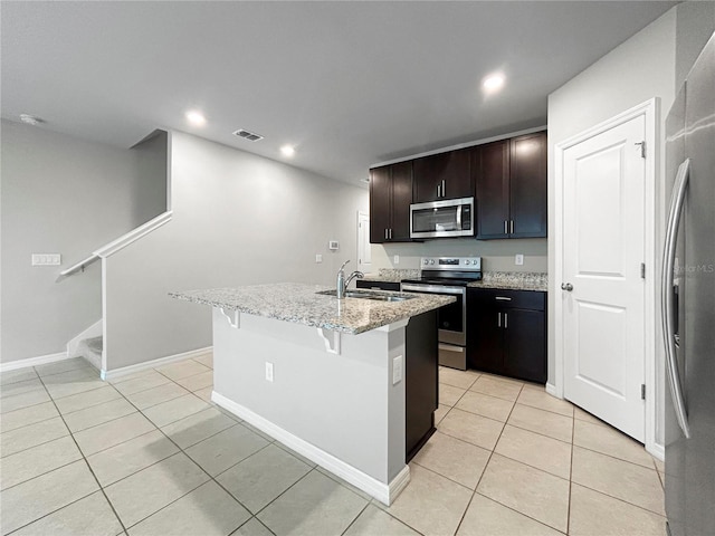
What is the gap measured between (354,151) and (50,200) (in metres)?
3.50

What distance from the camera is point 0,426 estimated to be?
214 centimetres

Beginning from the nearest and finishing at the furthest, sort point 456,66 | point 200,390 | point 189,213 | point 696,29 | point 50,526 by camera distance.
point 50,526 < point 696,29 < point 456,66 < point 200,390 < point 189,213

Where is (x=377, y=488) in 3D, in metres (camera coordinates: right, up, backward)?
(0.10, -1.08, -1.50)

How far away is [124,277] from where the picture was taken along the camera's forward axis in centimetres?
309

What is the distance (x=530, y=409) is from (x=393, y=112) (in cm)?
283

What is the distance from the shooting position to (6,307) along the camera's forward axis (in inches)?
124

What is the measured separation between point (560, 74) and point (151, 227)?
3950 mm

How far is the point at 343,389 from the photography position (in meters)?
1.64

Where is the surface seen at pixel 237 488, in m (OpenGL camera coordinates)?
(-0.61, -1.13, -1.57)

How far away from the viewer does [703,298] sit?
84 cm

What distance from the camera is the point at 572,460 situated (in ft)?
5.79

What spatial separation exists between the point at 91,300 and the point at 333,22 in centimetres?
410

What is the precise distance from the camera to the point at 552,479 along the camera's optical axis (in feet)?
5.30

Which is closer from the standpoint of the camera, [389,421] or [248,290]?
[389,421]

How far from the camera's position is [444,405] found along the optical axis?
246 centimetres

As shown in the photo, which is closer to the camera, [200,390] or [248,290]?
[248,290]

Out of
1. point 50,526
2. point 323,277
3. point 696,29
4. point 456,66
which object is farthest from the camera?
point 323,277

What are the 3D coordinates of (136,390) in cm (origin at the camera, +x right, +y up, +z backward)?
(-197, -109, -273)

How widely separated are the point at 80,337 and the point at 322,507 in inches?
151

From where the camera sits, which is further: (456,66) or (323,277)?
(323,277)

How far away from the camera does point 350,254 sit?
5902mm

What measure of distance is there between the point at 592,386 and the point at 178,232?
4.11 metres
